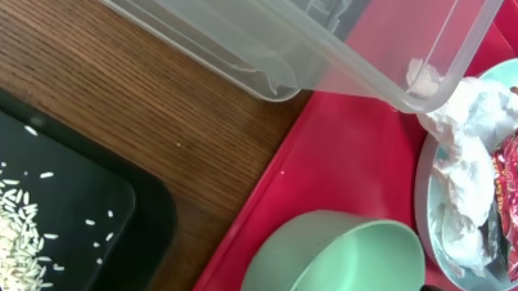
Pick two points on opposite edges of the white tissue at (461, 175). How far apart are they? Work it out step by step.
Physical size: about 10.8 cm
Edges: (430, 228), (510, 93)
Apparent size = sqrt((510 - 430)^2 + (228 - 93)^2) = 157 px
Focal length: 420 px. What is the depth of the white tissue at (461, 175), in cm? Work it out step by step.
Depth = focal length * physical size / apparent size = 420 * 10.8 / 157 = 28.9 cm
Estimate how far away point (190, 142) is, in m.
0.24
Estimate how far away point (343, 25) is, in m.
0.26
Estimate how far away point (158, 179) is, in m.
0.23
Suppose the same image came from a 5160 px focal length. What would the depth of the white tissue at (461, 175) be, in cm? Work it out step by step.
Depth = focal length * physical size / apparent size = 5160 * 10.8 / 157 = 355.0 cm
